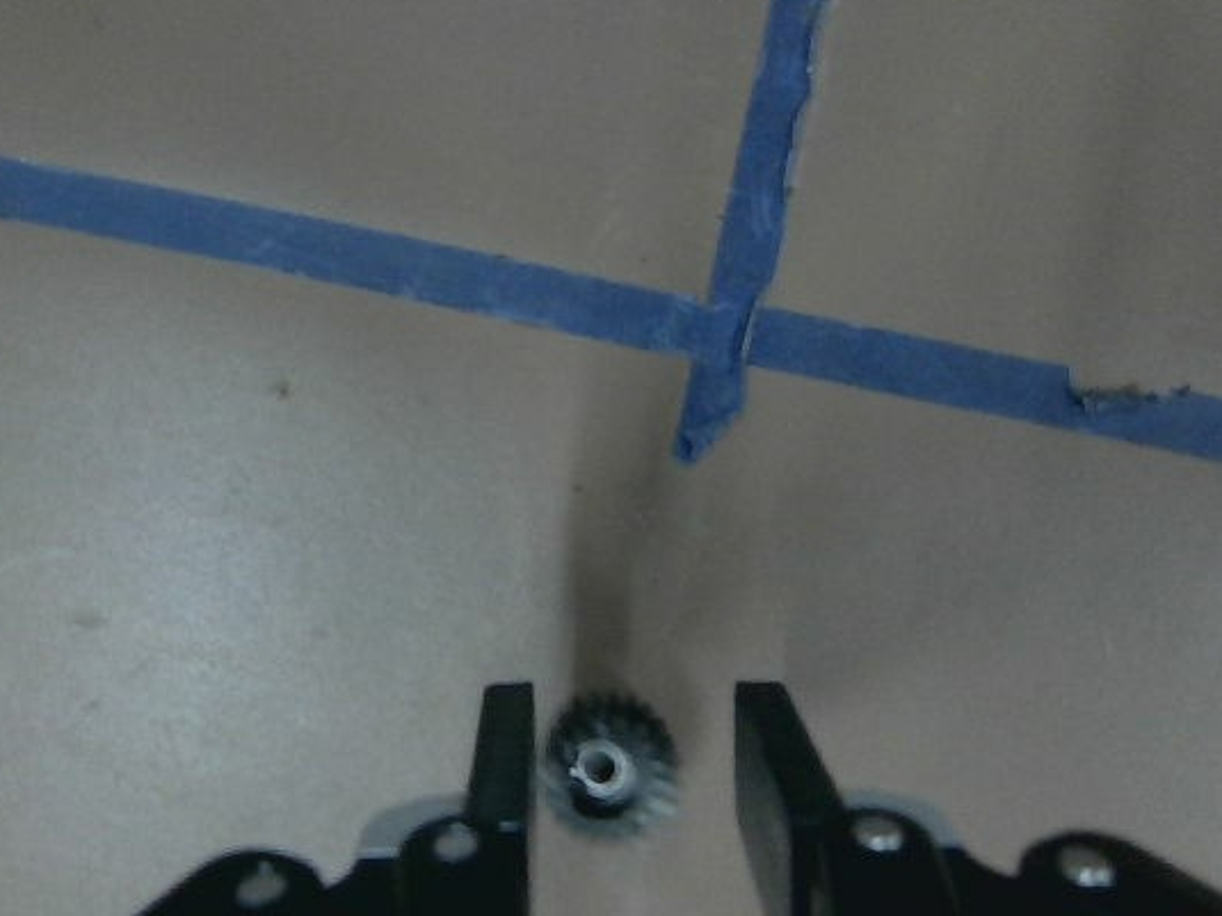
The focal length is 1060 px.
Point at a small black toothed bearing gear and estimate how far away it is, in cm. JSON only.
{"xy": [608, 768], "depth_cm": 17.7}
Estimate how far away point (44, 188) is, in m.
0.178
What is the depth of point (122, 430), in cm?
18.0
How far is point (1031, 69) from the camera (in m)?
0.170
